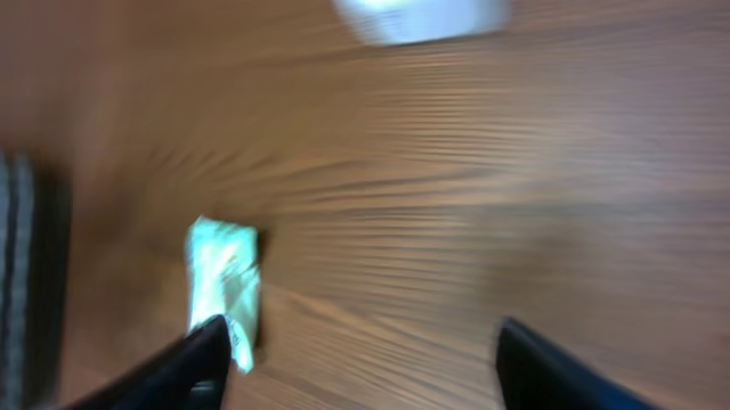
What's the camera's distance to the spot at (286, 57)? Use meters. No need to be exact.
0.34 m.
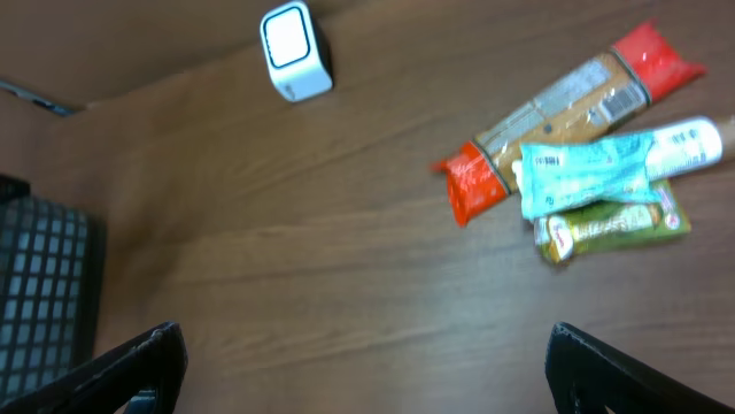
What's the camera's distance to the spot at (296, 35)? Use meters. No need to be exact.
0.57 m.
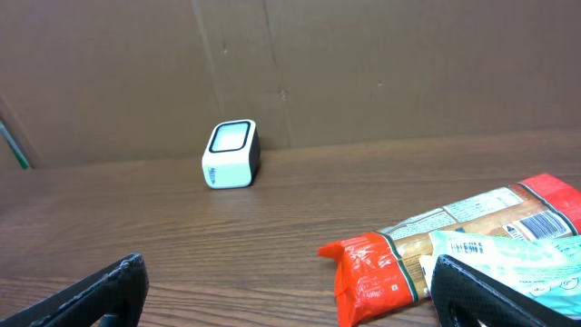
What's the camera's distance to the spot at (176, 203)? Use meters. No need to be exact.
0.52 m.
